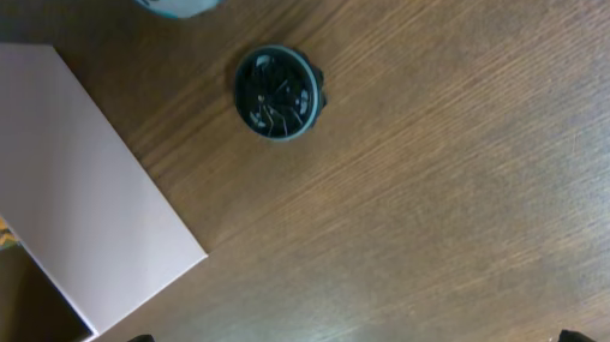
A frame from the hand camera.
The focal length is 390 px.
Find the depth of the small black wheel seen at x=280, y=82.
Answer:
22 centimeters or so.
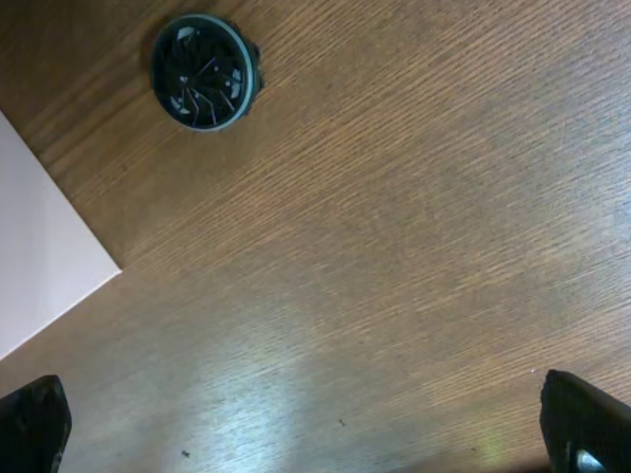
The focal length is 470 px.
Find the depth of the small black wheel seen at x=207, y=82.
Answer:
22 centimeters or so.
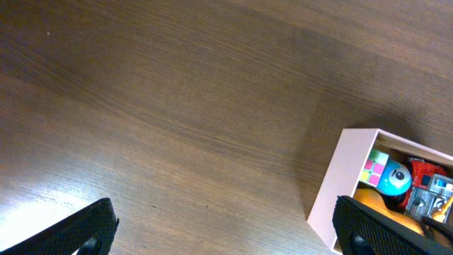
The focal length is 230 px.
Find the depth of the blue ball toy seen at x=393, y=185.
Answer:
37 centimeters or so.
